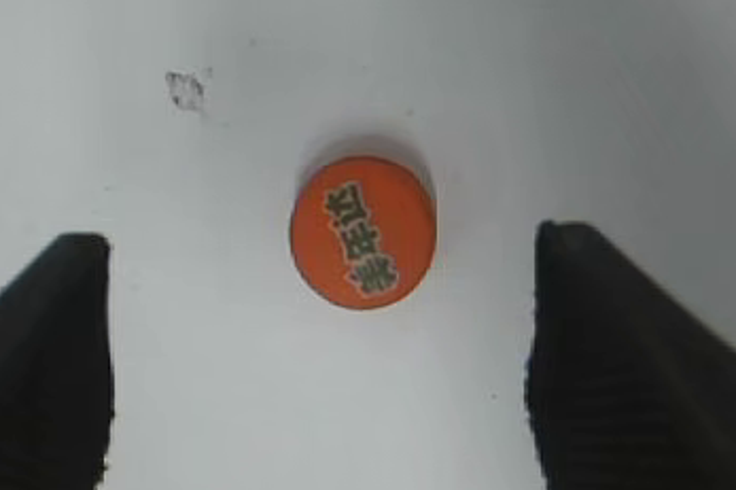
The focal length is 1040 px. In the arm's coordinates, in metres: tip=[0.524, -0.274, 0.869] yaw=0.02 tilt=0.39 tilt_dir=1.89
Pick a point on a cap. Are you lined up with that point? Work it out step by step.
Cap: at (363, 232)
Going straight down, the gripper lands at: (362, 209)
Error right in the image ≈ 0.001 m
Error up in the image ≈ -0.004 m
Image right, in the arm's axes = (cos(yaw), sin(yaw)) = (cos(0.02), sin(0.02)) = (1.000, 0.020)
Image up, in the arm's axes = (-sin(yaw), cos(yaw)) = (-0.020, 1.000)
Move = error right × image right + error up × image up = 0.001 × (1.000, 0.020) + (-0.004) × (-0.020, 1.000) = (0.001, -0.004) m
Goal = tip + move = (0.524, -0.274) + (0.001, -0.004) = (0.525, -0.278) m
Distance to move = √(0.001² + (-0.004)²) = 0.004 m
Lined up (within 0.02 m)? 0.004 < 0.02, so yes
